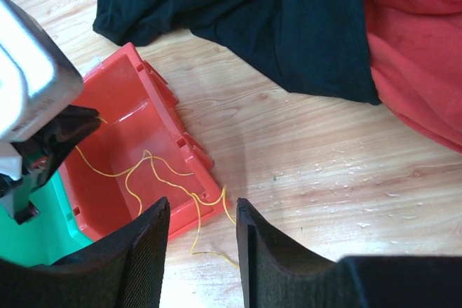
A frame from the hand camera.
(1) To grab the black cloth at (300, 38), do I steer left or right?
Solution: Right.
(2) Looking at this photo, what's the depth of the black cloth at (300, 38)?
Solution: Approximately 26.0 centimetres.
